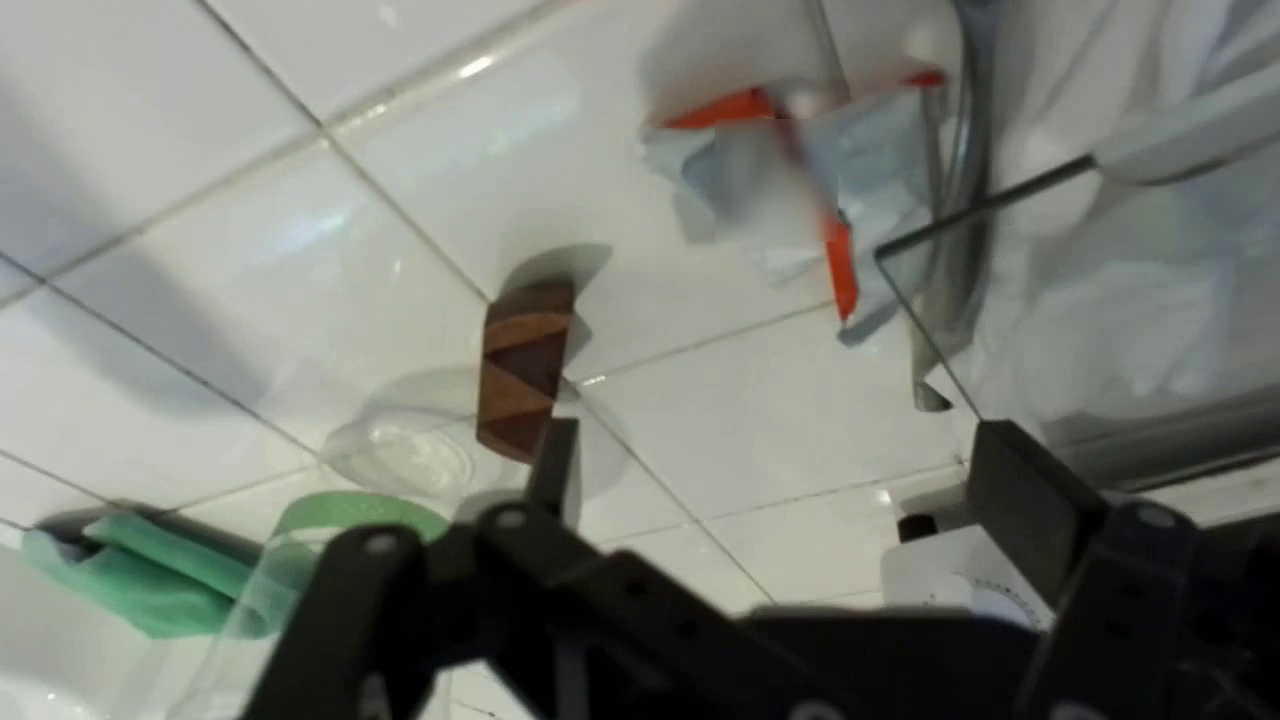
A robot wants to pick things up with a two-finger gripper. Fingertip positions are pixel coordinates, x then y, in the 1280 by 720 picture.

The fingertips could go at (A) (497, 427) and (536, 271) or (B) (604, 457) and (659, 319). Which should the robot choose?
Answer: A

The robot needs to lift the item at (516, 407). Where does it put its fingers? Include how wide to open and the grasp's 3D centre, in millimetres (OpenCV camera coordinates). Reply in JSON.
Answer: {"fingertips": [[448, 350], [594, 370]], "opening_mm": 46, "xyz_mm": [-36, -1, 228]}

